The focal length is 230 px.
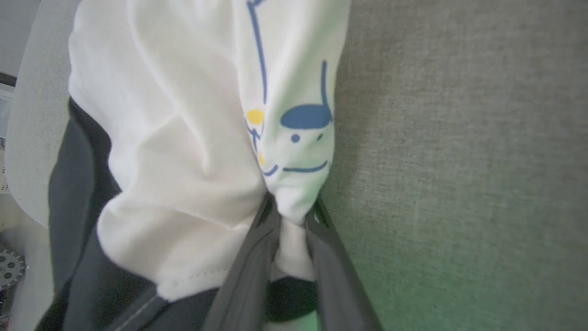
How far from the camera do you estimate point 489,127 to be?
71 mm

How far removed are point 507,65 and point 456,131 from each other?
0.03 meters

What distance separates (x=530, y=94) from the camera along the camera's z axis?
0.221 ft

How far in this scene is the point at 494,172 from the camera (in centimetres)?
7.1

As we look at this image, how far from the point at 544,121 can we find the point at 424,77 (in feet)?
0.12

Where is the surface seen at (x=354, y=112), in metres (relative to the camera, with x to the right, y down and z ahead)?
(0.024, -0.020, 0.088)

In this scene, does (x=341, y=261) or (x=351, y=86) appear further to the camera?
(x=351, y=86)

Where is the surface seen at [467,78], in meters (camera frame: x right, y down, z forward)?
(0.058, -0.029, 0.074)

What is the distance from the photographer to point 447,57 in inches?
3.01

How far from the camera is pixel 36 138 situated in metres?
0.22

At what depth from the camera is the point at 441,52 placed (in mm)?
77

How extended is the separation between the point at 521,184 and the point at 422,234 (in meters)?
0.03

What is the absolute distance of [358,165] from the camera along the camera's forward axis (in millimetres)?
87

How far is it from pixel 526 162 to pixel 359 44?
6.9 cm

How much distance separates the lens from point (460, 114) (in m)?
0.07

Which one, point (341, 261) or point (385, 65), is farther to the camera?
point (385, 65)

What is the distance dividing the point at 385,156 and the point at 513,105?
42 millimetres

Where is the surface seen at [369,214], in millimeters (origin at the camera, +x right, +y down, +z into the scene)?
(29, 19, 86)

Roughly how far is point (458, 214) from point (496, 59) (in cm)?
5.2

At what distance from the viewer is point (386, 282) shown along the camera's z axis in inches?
3.40
